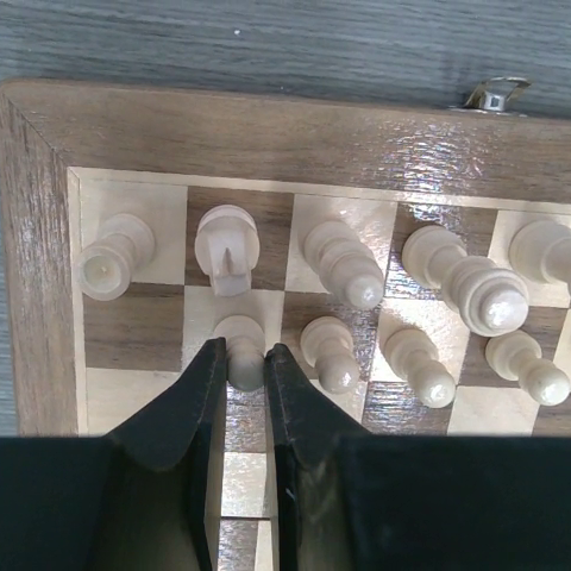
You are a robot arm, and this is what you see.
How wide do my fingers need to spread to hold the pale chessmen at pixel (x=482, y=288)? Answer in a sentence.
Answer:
The pale chessmen at pixel (x=482, y=288) is roughly 0.014m across.
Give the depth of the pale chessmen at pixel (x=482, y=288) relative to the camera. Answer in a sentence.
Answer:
Judging by eye, the pale chessmen at pixel (x=482, y=288) is 0.113m from the camera.
